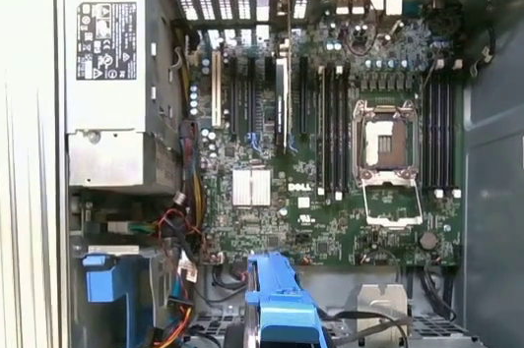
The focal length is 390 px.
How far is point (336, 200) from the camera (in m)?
0.446
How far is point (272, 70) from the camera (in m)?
0.456
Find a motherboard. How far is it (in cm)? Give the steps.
Pixel: (330, 145)
Opposite edges: (323, 11), (328, 264)
Size in pixels = sqrt((328 - 323)^2 + (264 - 11)^2) = 253 px
Physical size: about 29.8 cm
Distance from the camera = focal length * physical size / size in pixels = 390 * 29.8 / 253 = 45.9 cm
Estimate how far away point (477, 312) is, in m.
0.429
